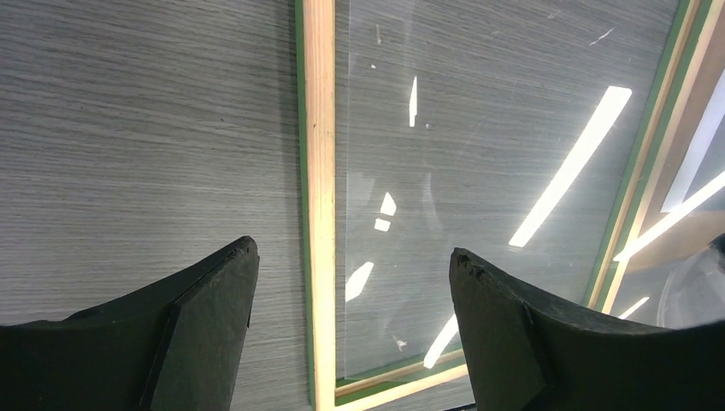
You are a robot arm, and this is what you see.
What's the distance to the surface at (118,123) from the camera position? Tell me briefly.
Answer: It's about 183 mm away.
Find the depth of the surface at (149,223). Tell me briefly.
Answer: That's 206 mm.
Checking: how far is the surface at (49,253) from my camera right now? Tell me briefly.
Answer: About 192 mm from the camera.
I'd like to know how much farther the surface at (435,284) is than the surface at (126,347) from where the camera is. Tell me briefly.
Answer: It's 248 mm farther away.
